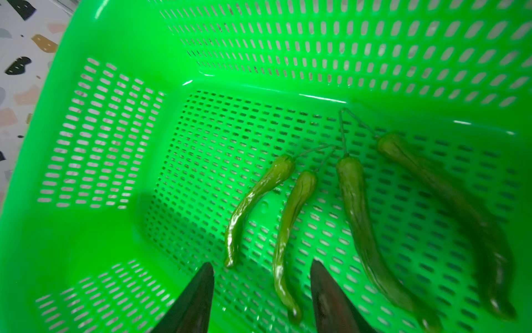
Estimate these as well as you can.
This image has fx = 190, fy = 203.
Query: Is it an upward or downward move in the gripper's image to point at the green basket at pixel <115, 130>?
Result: up
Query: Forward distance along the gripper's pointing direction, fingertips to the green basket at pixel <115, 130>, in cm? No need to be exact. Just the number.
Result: 12
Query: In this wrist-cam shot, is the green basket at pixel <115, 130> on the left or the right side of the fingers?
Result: left
